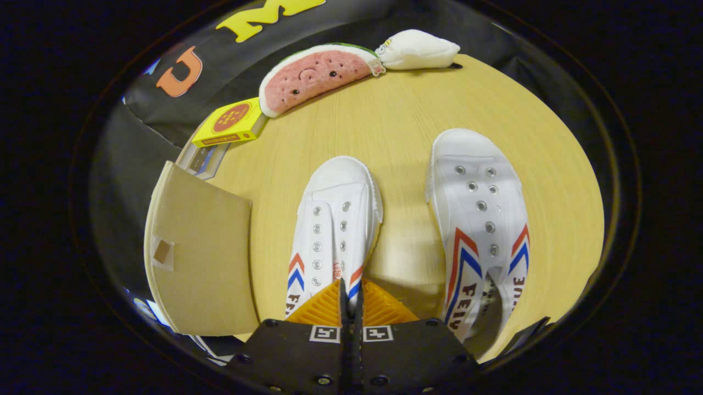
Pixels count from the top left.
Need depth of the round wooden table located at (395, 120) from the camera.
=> 232 mm
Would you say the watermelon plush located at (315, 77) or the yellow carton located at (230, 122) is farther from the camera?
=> the yellow carton
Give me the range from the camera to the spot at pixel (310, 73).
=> 253 mm
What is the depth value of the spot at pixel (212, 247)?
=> 165 mm
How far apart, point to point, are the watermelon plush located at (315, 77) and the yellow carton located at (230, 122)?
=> 276 mm
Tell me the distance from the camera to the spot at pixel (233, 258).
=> 193 mm
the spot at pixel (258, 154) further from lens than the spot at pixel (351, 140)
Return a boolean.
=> true
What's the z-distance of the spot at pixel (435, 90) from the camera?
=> 233 mm
